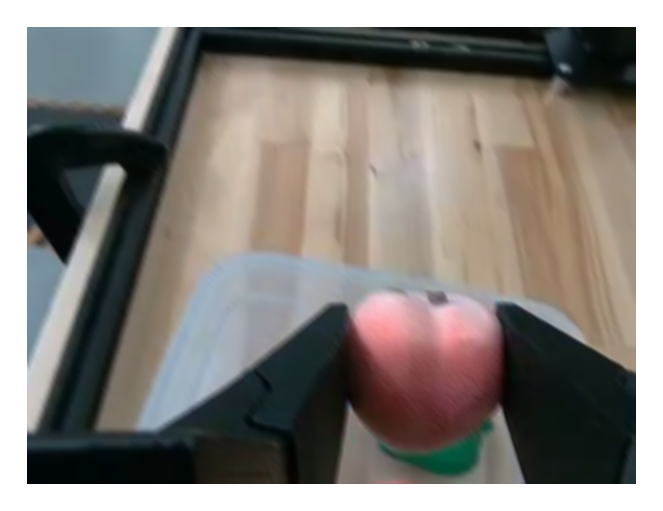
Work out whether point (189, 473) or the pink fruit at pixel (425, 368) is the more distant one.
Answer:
pink fruit at pixel (425, 368)
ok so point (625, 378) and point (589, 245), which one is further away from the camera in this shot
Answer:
point (589, 245)
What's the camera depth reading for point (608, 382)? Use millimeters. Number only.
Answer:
68
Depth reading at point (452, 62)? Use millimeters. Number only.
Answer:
445
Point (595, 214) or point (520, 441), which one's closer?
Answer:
point (520, 441)
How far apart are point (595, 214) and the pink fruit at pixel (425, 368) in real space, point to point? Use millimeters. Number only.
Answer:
333
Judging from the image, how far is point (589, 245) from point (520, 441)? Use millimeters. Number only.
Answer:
304
